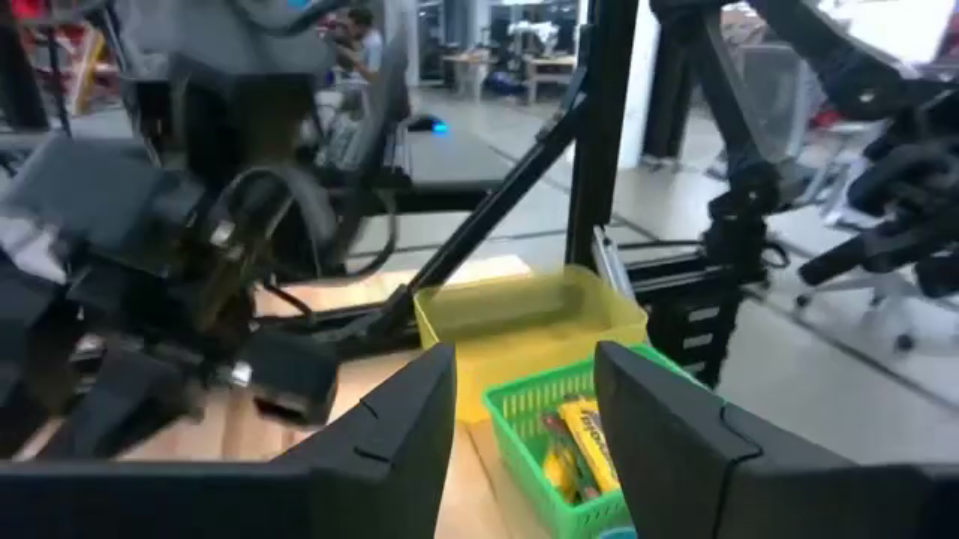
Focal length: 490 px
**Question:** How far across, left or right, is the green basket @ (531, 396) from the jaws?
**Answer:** Right: 23 millimetres

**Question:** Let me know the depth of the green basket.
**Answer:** Approximately 344 millimetres

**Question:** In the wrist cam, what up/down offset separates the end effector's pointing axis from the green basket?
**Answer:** Down: 143 millimetres

